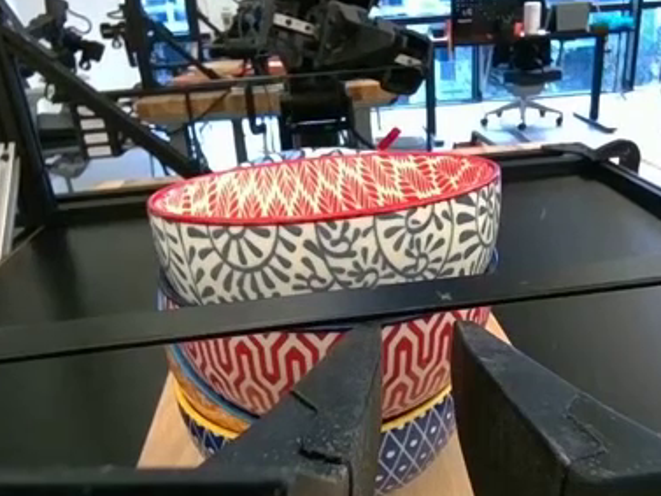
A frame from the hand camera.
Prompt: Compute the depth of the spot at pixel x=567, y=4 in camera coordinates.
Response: 459.9 cm

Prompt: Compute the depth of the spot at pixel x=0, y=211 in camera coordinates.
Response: 73.1 cm

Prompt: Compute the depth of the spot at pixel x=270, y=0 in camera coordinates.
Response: 52.4 cm

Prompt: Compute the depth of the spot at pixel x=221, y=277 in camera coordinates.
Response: 16.6 cm

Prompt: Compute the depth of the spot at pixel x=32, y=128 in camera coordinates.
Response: 78.2 cm

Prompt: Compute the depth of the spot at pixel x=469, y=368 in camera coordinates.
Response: 9.0 cm

